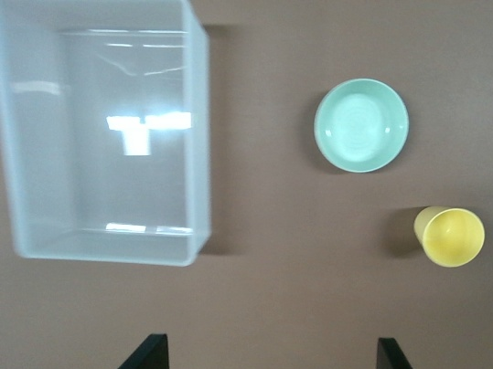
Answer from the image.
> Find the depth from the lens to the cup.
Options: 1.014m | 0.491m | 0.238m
0.491m
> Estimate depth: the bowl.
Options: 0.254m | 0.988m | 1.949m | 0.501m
0.501m
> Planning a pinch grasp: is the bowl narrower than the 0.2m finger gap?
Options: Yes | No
Yes
